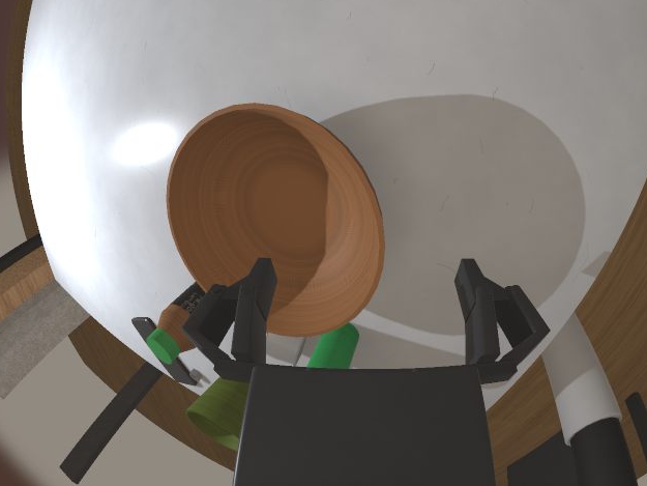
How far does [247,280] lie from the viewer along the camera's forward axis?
0.414 ft

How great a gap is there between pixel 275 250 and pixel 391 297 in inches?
3.96

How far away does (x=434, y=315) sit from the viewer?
0.710 ft

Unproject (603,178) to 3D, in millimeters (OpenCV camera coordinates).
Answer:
(187, -45, 125)

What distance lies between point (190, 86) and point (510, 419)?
1.717 metres

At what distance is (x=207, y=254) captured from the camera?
0.716 ft

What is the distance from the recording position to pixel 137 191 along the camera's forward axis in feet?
0.896

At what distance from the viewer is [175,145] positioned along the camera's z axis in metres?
0.229

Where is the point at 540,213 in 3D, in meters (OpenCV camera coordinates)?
(0.145, -0.020, 0.154)

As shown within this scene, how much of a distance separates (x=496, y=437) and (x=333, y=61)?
1.854m

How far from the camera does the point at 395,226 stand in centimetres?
19.5

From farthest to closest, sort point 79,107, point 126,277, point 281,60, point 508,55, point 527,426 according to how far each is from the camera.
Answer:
point 527,426 > point 126,277 > point 79,107 > point 281,60 > point 508,55

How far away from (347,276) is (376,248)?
0.043 metres

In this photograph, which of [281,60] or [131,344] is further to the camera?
[131,344]

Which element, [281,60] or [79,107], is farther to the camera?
[79,107]

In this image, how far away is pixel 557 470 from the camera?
2.766ft

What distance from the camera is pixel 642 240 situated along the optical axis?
0.533m
